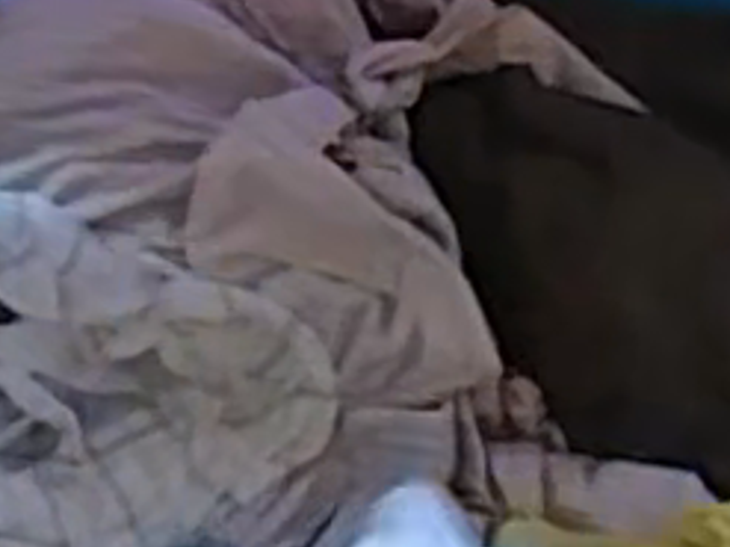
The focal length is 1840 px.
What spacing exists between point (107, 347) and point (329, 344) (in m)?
0.055

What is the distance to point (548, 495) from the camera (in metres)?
0.446

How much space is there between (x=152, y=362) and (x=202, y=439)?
2.3cm

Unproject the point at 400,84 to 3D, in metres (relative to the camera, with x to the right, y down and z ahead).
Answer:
(0.009, -0.048, 0.468)

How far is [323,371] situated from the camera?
1.491 ft

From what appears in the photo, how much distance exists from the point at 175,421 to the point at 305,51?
3.98 inches

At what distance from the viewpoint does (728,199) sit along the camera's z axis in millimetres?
442

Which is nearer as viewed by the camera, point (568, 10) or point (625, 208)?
point (625, 208)

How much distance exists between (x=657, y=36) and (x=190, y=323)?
15.3 centimetres

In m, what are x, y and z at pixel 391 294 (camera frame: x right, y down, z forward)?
(0.006, 0.005, 0.449)

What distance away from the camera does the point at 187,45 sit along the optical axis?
46.7 cm

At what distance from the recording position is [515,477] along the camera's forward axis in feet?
1.471

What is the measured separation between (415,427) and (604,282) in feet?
0.190

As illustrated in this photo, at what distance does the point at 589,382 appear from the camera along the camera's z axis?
0.442m

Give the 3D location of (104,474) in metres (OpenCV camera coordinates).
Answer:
(-0.066, 0.051, 0.466)

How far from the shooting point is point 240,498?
462 mm

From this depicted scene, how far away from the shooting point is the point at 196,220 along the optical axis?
0.454 m

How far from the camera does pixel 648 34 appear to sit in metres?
0.508

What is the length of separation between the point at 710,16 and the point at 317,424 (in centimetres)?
15.6

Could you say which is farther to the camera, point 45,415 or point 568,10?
point 568,10

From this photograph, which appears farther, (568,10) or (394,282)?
(568,10)
